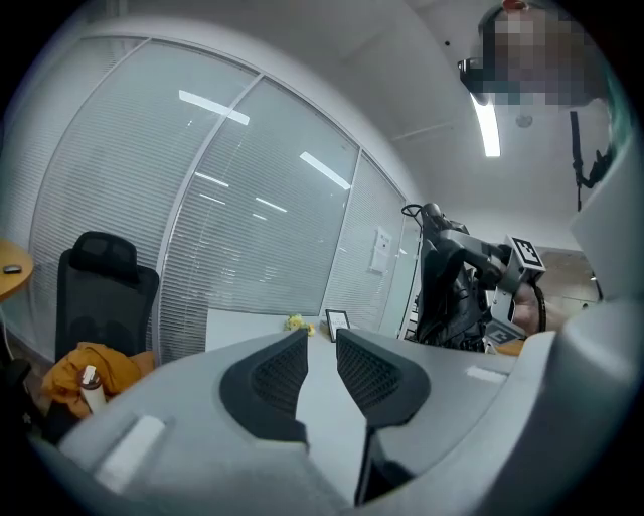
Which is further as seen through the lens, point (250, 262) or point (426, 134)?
point (426, 134)

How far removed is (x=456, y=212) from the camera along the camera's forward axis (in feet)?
7.803

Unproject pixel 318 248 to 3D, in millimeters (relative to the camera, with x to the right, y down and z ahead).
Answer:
(-28, -62, 1159)

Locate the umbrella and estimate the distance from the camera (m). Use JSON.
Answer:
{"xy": [443, 281], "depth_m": 0.137}

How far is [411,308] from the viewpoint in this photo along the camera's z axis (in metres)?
2.521

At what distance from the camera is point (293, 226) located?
3.335 ft

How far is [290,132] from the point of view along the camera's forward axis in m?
0.920

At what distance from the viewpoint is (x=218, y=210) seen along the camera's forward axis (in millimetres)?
730

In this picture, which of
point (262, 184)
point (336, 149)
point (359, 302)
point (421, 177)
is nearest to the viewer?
point (262, 184)

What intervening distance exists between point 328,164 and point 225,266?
42.59 inches

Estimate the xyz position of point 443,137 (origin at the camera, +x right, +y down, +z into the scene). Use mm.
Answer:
(1842, -1811, 1583)

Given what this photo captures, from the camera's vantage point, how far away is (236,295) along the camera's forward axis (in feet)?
2.708

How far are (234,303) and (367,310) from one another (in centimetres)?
138.3

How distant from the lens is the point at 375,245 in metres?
1.620

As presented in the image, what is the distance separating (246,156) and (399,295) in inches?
100.61

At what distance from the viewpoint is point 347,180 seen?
1.296 meters

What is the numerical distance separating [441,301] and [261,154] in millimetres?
1112

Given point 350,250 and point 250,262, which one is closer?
point 250,262
